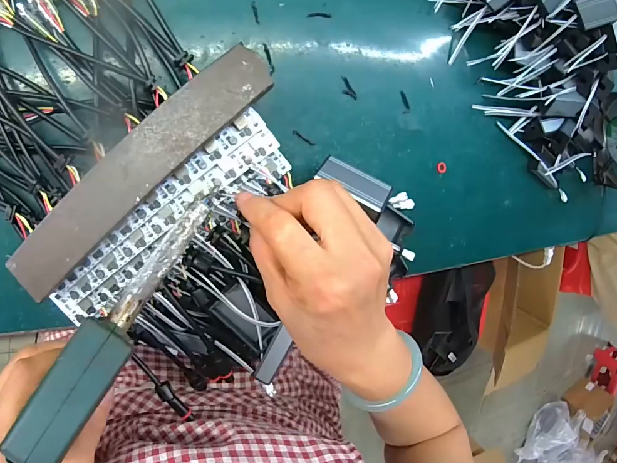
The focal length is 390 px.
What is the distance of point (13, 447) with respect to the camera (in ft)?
0.347

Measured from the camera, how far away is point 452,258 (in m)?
0.353

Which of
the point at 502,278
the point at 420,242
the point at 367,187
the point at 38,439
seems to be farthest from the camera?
the point at 502,278

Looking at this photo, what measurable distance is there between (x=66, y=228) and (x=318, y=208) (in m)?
0.145

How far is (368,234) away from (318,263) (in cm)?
3.7

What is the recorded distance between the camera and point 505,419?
161.2 centimetres

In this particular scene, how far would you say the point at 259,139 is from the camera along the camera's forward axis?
245 mm

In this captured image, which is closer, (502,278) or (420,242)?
(420,242)

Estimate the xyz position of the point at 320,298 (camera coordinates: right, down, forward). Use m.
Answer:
(0.006, 0.032, 0.186)

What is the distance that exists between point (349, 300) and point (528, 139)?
1.007 ft

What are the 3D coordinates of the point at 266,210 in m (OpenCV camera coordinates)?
(-0.023, -0.012, 0.210)

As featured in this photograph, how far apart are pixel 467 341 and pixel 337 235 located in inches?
21.57

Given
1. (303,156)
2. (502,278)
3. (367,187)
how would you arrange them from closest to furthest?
(367,187)
(303,156)
(502,278)

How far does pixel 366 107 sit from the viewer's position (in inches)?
11.57

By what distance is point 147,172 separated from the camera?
20.3 centimetres

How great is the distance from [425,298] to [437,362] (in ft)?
0.474

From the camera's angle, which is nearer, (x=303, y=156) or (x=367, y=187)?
(x=367, y=187)

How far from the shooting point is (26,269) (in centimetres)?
18.6

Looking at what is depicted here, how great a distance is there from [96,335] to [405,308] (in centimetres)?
55.2

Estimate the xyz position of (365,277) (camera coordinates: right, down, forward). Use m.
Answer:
(0.029, 0.022, 0.192)

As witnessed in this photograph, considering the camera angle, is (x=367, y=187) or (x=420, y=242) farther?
(x=420, y=242)

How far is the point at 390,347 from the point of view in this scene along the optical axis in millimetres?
245

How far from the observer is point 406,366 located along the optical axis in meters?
0.272
